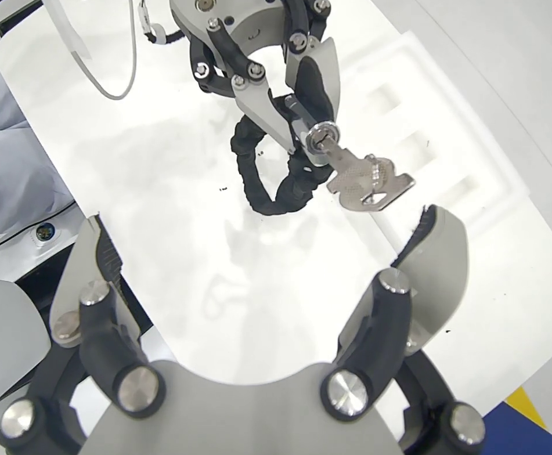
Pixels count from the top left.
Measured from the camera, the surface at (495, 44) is 108 cm away.
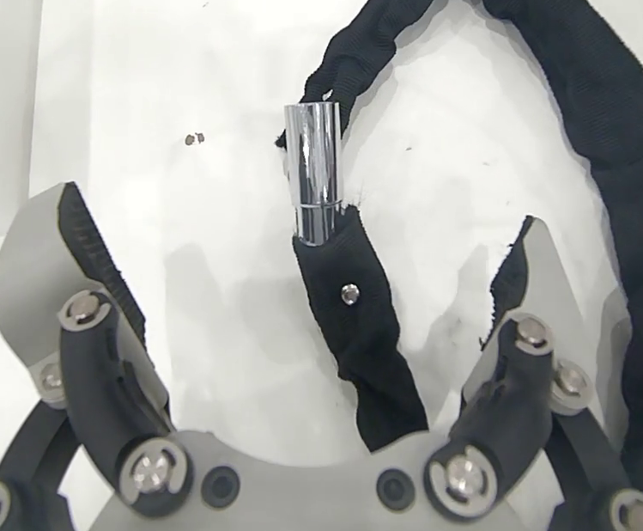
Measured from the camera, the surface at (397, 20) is 16 cm away.
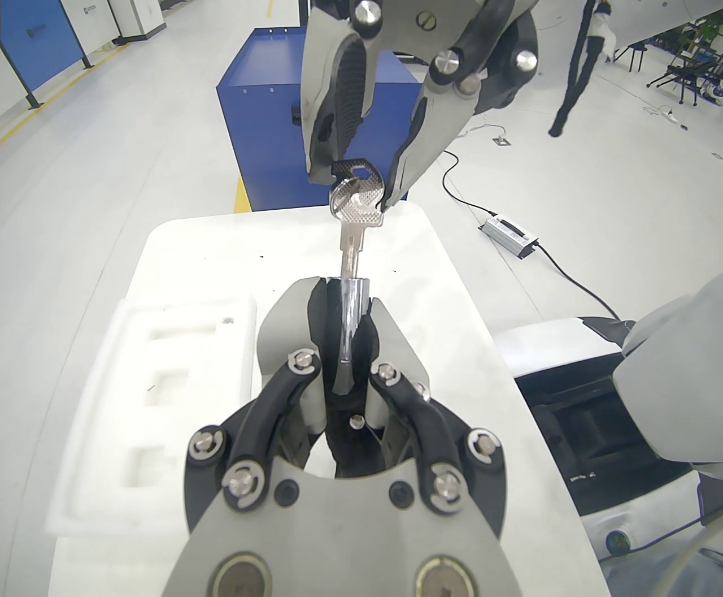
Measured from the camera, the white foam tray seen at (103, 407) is 32 cm away.
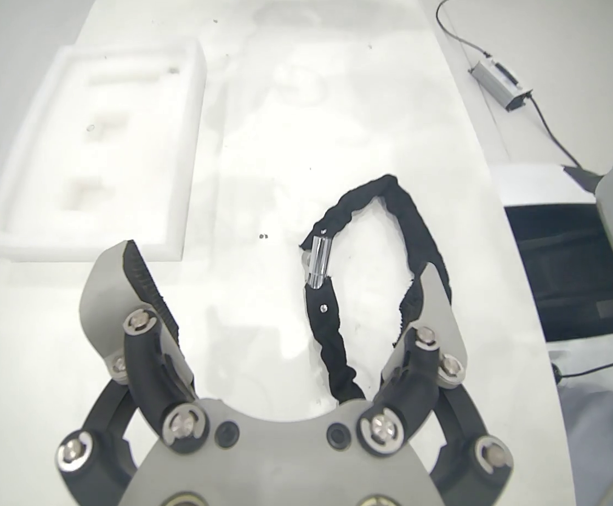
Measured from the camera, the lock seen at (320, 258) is 25 cm away.
